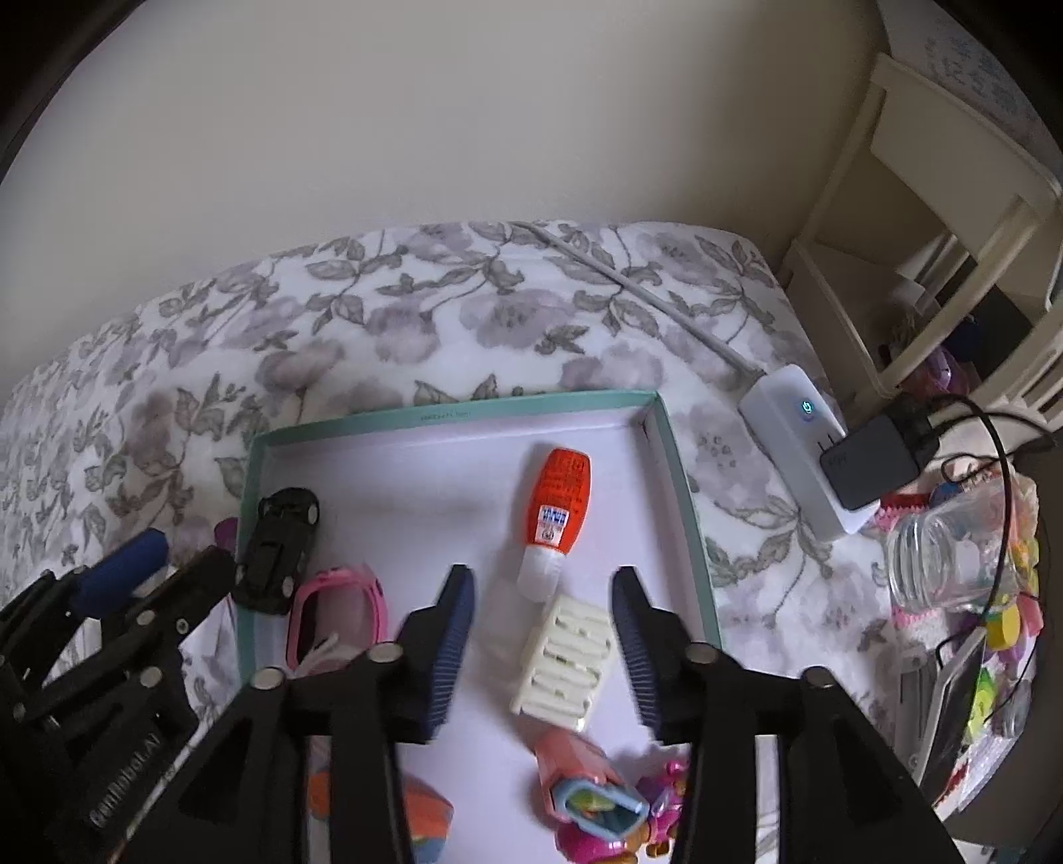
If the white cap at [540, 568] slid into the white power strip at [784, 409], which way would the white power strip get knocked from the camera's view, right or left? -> Right.
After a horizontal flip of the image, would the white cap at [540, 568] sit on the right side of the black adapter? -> Yes.
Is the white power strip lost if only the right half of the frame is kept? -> No.
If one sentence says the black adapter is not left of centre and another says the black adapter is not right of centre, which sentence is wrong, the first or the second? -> The second.
